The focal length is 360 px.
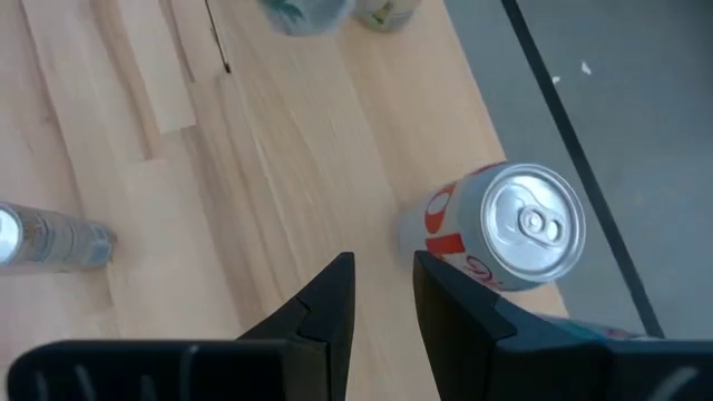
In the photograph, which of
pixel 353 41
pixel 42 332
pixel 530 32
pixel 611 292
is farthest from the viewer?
pixel 530 32

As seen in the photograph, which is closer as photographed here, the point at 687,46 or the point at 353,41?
the point at 353,41

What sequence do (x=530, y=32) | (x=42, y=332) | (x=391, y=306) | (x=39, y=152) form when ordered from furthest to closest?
(x=530, y=32), (x=39, y=152), (x=42, y=332), (x=391, y=306)

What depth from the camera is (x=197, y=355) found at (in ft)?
0.116

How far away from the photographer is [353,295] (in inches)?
3.52

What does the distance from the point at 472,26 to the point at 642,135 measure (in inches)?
35.22

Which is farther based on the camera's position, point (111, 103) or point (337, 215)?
point (111, 103)

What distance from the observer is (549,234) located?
0.555 ft

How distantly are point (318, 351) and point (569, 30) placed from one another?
6.557 ft

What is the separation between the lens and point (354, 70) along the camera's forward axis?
298 millimetres

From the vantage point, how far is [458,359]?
0.073 metres

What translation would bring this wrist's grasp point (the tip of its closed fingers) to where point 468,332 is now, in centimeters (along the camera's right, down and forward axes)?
(1.1, 0.6, -4.2)

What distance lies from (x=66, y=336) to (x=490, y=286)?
405 mm

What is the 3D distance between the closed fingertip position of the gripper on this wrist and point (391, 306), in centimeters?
17.5

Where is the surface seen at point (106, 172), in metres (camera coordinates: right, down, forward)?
(-0.266, -0.034, 0.387)

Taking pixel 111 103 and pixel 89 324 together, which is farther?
pixel 111 103

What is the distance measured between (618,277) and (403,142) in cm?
157.1

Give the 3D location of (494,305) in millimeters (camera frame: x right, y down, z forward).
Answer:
(28, 20, 71)

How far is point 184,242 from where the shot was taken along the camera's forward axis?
390 mm

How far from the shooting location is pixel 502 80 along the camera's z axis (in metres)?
1.494

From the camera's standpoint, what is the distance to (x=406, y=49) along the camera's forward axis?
1.016 feet

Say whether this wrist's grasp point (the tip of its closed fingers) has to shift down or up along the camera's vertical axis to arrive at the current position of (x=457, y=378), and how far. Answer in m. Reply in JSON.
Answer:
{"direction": "down", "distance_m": 0.017}

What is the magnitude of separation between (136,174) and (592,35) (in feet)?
6.388

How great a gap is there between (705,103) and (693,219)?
583mm

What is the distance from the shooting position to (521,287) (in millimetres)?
170

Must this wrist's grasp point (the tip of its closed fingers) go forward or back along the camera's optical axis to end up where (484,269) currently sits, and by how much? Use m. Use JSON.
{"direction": "forward", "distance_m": 0.061}

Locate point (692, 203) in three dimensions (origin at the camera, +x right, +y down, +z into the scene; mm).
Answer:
(1482, 0, 1571)
